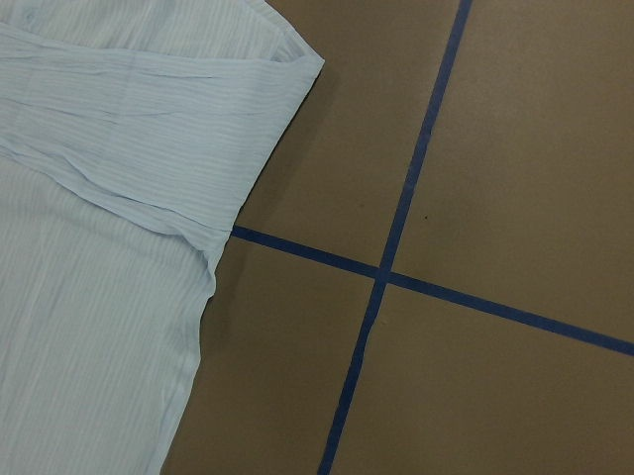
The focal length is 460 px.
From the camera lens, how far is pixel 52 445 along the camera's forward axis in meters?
0.389

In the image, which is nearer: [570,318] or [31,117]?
[570,318]

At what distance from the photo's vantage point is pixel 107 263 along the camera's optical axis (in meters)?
0.396

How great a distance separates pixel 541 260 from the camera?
0.374 m

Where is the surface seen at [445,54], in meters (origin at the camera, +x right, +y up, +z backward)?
(0.110, 0.157, -0.395)

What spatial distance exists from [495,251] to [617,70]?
0.185 m

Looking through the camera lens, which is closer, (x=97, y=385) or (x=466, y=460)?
(x=466, y=460)

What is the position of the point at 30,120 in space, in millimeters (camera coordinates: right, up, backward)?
(-262, 106, -416)

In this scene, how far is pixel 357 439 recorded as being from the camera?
371 mm

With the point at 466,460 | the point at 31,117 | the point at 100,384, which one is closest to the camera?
the point at 466,460

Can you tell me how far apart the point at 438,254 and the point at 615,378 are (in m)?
0.168

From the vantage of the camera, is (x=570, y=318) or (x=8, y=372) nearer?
(x=570, y=318)

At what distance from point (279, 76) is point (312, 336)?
0.739 feet

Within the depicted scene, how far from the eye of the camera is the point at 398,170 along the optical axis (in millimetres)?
389

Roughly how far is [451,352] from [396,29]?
0.281m

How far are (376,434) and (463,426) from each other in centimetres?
6.9

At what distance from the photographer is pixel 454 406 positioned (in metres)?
0.369

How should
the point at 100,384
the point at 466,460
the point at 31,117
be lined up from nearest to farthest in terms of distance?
the point at 466,460
the point at 100,384
the point at 31,117

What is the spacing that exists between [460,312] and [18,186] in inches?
15.76

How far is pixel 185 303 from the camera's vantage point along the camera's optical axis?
385mm

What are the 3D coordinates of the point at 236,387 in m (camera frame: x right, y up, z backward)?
(-0.068, -0.126, -0.382)

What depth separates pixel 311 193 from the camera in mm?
393

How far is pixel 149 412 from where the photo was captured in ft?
1.263
